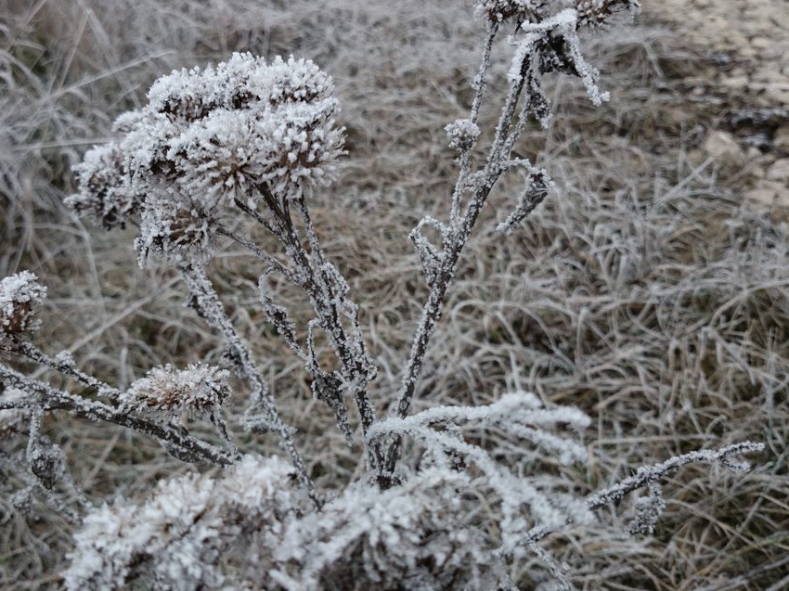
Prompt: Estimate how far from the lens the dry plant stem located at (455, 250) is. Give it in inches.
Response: Approx. 10.7 in

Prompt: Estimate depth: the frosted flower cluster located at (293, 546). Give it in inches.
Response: Approx. 7.6 in

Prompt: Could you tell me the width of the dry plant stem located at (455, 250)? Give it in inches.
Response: Approx. 0.2 in

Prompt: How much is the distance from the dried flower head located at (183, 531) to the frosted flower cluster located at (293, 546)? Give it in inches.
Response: Approx. 0.9 in

